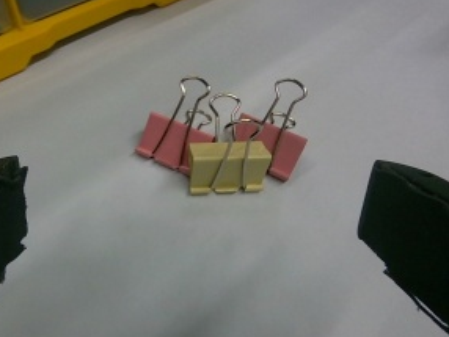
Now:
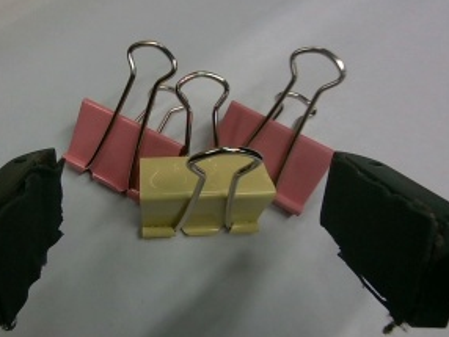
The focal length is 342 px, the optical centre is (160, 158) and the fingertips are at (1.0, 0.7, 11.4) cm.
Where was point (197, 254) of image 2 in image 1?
[224, 206]
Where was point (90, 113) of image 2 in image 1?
[155, 120]
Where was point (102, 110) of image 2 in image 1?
[163, 118]
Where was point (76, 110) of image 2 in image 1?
[144, 120]
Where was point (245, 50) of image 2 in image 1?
[251, 82]
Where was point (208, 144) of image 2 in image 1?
[229, 136]
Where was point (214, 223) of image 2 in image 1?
[234, 186]
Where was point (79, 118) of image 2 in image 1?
[147, 123]
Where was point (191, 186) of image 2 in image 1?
[222, 151]
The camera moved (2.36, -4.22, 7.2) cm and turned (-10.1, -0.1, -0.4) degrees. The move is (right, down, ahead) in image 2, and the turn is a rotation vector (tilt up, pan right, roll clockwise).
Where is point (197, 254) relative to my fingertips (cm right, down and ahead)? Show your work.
Same point in image 1: (224, 206)
Lens distortion: small
Without the rotation = (224, 206) rotated by (10.1, 0.1, 0.4) degrees = (224, 146)
Shift in y = 146 - 254 = -108 px
Pixels from centre = 146 - 158 = -12 px
Depth = (focal length * move down - pixels from centre * move ahead) / shift = (342 * (-4.22) - (-12) * 7.2) / (-108) = (-1443.24 - (-86.4)) / (-108) = -1356.84 / (-108) = 12.6 cm
Right of the camera = (x - centre x) * depth / focal length = (197 - 160) * 12.6 / 342 = 1.4 cm
Down from the camera = (y - centre y) * depth / focal length = (254 - 158) * 12.6 / 342 = 3.5 cm
From the fingertips = (right, down, depth) - fingertips = (1.4, 3.5, 12.6) - (1.0, 0.7, 11.4) = (0.4, 2.8, 1.2) cm
Between the fingers? no
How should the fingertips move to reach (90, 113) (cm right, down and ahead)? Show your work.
Same point in image 1: (155, 120)
Lens distortion: small
Without the rotation = (155, 120) rotated by (10.1, 0.1, 0.4) degrees = (156, 57)
Shift in x = 156 - 90 = 66 px
Pixels from centre = 156 - 160 = -4 px
Depth = (focal length * move right - pixels from centre * move ahead) / shift = (342 * 2.36 - (-4) * 7.2) / 66 = (807.12 - (-28.8)) / 66 = 835.92 / 66 = 12.7 cm
Right of the camera = (x - centre x) * depth / focal length = (90 - 160) * 12.7 / 342 = -2.6 cm
Down from the camera = (y - centre y) * depth / focal length = (113 - 158) * 12.7 / 342 = -1.7 cm
From the fingertips = (right, down, depth) - fingertips = (-2.6, -1.7, 12.7) - (1.0, 0.7, 11.4) = (-3.6, -2.4, 1.3) cm
Between the fingers? no
